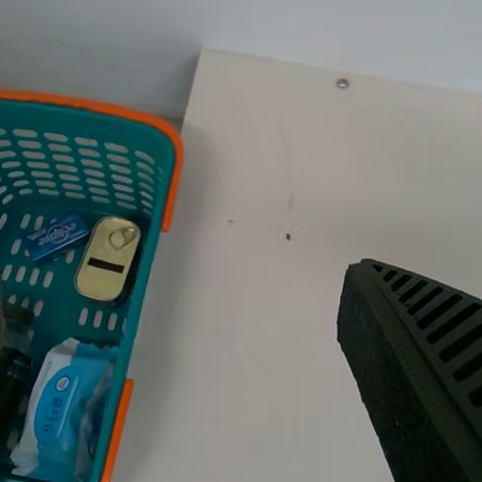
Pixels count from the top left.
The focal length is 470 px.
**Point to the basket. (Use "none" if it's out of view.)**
(134,304)

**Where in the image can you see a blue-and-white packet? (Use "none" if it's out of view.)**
(66,414)

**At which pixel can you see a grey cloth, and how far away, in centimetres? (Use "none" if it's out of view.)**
none

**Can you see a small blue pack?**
yes

